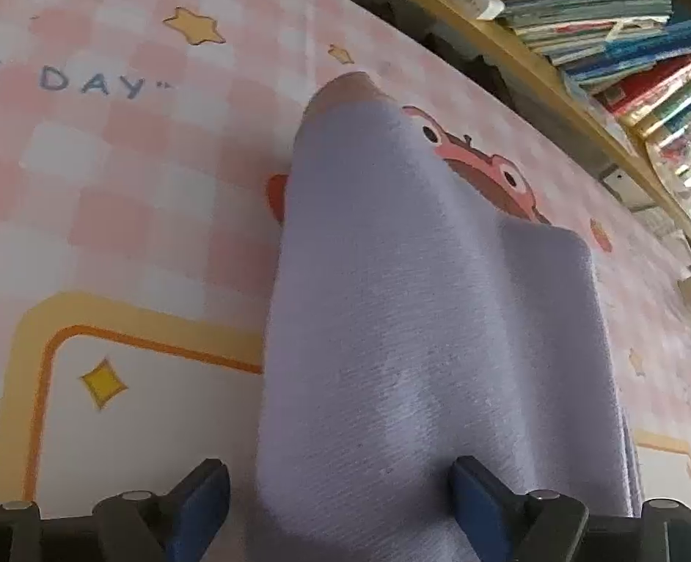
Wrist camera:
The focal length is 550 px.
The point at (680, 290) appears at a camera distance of 61.1 centimetres.
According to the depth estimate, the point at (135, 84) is 22.0 centimetres from the camera.
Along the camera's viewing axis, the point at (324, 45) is 33.7 centimetres out.
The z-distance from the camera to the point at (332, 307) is 14.9 centimetres.
